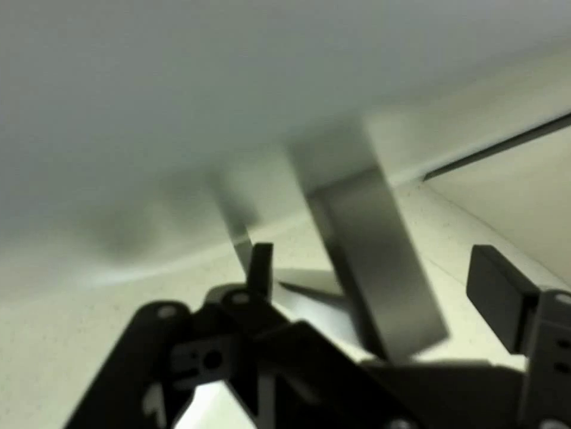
### Of the two, the point at [500, 265] and the point at [157, 385], which is closest to the camera?
Should be the point at [157, 385].

### Depth to the point at [517, 273], please. No need to be exact.
13 cm.

### What's the spatial distance between the point at [493, 384] and the point at [444, 370]? No need to be exact.
Straight line: 1 cm.

### Taking 20 cm as the threshold, is the point at [444, 370] beyond it from the camera? Yes or no?
No.

### How far is the point at [535, 335] from the point at [517, 273]? No need to be exact.
Around 4 cm.

